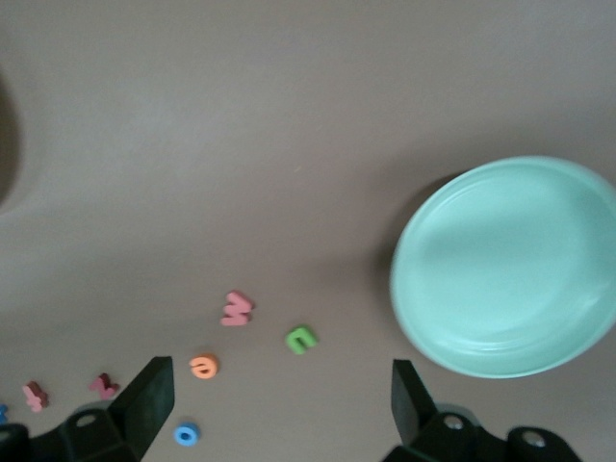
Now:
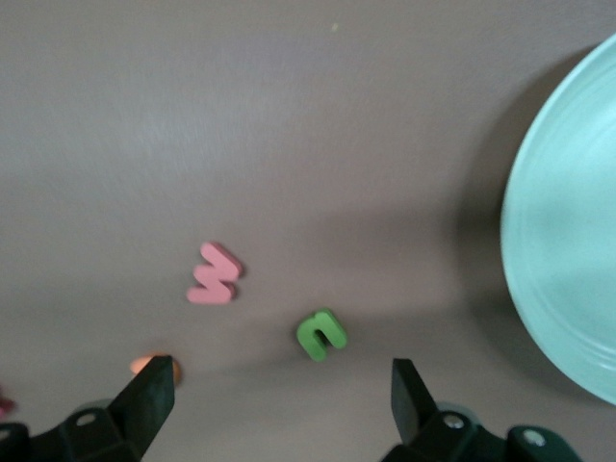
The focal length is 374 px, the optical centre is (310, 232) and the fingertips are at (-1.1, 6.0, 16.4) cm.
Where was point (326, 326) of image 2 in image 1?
[303, 335]
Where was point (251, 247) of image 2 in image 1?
[257, 292]
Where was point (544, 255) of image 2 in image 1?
[419, 285]
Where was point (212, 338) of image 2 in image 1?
[236, 344]
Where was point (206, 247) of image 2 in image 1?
[230, 294]
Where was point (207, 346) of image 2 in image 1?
[233, 348]
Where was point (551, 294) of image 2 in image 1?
[424, 306]
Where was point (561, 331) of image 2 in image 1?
[429, 328]
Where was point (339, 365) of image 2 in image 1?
[311, 356]
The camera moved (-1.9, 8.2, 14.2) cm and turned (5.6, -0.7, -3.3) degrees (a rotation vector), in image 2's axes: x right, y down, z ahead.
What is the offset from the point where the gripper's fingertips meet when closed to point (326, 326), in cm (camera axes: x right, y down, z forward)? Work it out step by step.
Match in image 1: (303, 335)
Lens distortion: small
Without the rotation = (303, 335) rotated by (-5.6, 0.7, 3.3) degrees = (300, 375)
Shift in y = 375 − 326 = 49 px
Pixels from centre = 375 − 232 = 143 px
Depth = (focal length × move down − pixels from centre × move ahead) ÷ shift = (374 × 8.2 − 143 × 14.2) ÷ 49 = (3066.8 − 2030.6) ÷ 49 = 1036.2 ÷ 49 = 21.1 cm
Right of the camera = (x − centre x) × depth ÷ focal length = (326 − 310) × 21.1 ÷ 374 = 0.9 cm
Down from the camera = (y − centre y) × depth ÷ focal length = (326 − 232) × 21.1 ÷ 374 = 5.3 cm
From the fingertips = (right, down, depth) − fingertips = (0.9, 5.3, 21.1) − (-1.1, 6.0, 16.4) = (2.0, -0.7, 4.7) cm
Between the fingers? no
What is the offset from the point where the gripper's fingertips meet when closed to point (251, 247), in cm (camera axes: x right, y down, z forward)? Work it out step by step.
Match in image 1: (257, 292)
Lens distortion: small
Without the rotation = (257, 292) rotated by (-5.6, 0.7, 3.3) degrees = (256, 327)
Shift in y = 327 − 247 = 80 px
Pixels from centre = 327 − 232 = 95 px
Depth = (focal length × move down − pixels from centre × move ahead) ÷ shift = (374 × 8.2 − 95 × 14.2) ÷ 80 = (3066.8 − 1349) ÷ 80 = 1717.8 ÷ 80 = 21.5 cm
Right of the camera = (x − centre x) × depth ÷ focal length = (251 − 310) × 21.5 ÷ 374 = -3.4 cm
Down from the camera = (y − centre y) × depth ÷ focal length = (247 − 232) × 21.5 ÷ 374 = 0.9 cm
From the fingertips = (right, down, depth) − fingertips = (-3.4, 0.9, 21.5) − (-1.1, 6.0, 16.4) = (-2.3, -5.1, 5.1) cm
Between the fingers? no
